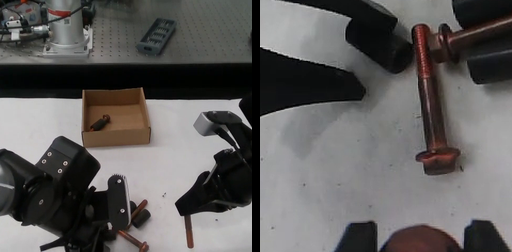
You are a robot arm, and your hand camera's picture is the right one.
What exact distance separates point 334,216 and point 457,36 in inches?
4.33

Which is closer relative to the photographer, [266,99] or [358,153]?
[266,99]

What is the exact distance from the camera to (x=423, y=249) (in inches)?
4.02

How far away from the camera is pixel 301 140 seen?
0.284m

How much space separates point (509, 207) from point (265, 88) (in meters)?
0.113

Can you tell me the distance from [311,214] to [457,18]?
0.126 m

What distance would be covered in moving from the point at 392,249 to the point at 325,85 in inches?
5.74

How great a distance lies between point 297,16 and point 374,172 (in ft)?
0.328

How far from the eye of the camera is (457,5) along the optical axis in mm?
226

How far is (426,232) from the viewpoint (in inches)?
4.12

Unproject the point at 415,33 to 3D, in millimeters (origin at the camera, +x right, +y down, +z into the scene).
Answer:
(14, -44, 244)

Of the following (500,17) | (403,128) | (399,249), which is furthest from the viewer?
(403,128)

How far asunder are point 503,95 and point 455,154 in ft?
0.109

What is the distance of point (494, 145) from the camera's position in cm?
22.7

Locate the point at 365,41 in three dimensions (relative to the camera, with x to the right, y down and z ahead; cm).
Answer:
(-1.0, -4.1, 25.2)

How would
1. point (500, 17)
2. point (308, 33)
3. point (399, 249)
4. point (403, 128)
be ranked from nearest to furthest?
point (399, 249), point (500, 17), point (403, 128), point (308, 33)

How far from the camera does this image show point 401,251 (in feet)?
0.336

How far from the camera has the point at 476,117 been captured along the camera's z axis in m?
0.233

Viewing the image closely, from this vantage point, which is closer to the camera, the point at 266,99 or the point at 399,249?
the point at 399,249

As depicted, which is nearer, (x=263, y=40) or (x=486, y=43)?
(x=486, y=43)

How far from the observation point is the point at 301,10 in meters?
0.291

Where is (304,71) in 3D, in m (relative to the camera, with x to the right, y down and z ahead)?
(-0.036, -0.024, 0.231)

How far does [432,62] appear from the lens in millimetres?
244
